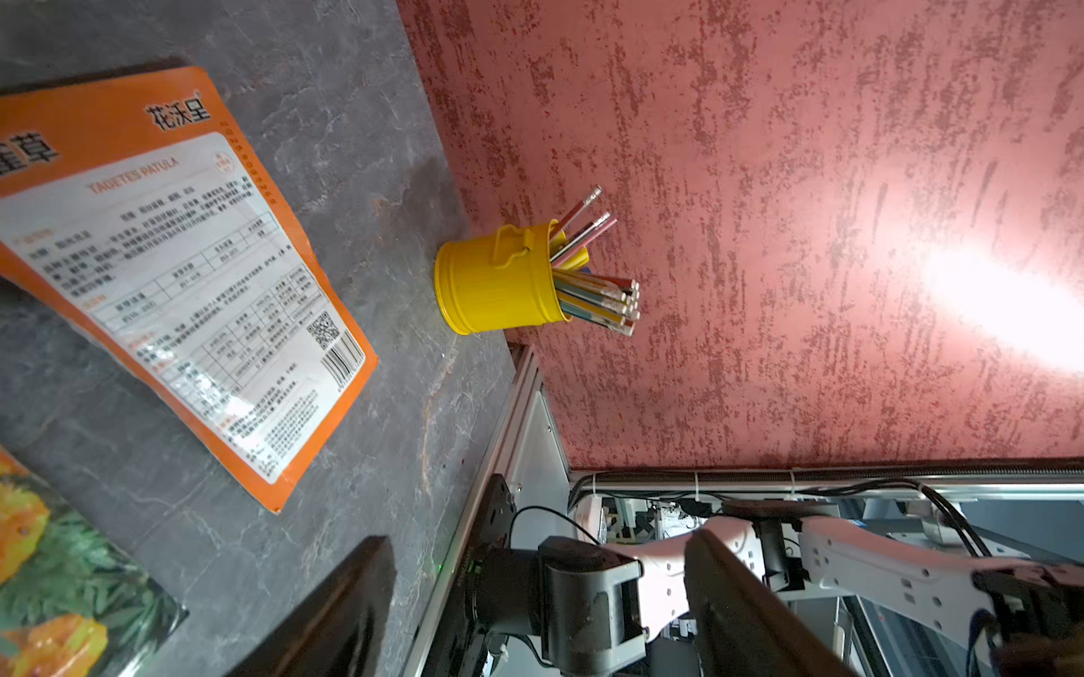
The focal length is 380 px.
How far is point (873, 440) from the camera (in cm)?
57.2
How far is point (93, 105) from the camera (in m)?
0.144
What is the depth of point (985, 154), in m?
0.372
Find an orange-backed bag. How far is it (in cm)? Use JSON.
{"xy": [176, 281], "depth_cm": 16.3}
